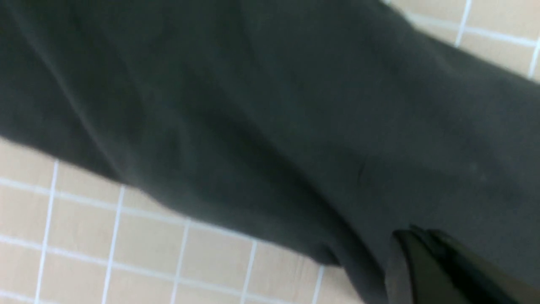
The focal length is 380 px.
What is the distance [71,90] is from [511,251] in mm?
300

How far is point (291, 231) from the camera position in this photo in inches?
9.96

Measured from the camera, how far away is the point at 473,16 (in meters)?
0.230

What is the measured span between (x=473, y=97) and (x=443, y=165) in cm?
4.5

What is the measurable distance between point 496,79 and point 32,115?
29.9 centimetres

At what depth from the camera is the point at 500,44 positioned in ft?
0.757

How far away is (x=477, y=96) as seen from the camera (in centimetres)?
23.5

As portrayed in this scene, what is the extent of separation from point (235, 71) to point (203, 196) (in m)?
0.084

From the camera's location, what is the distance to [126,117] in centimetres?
25.1

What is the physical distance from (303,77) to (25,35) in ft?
0.605

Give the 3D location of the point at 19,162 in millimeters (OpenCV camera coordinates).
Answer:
(-178, 2, 265)

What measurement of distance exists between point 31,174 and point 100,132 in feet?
0.203

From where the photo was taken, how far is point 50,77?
0.254 metres

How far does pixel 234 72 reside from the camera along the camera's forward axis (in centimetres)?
24.6

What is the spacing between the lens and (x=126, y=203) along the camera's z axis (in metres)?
0.262

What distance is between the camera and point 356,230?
250 millimetres

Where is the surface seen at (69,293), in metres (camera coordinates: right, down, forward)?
(-0.147, 0.095, 0.273)

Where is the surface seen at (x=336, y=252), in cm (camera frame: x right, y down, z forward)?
(3.9, 6.2, 25.1)
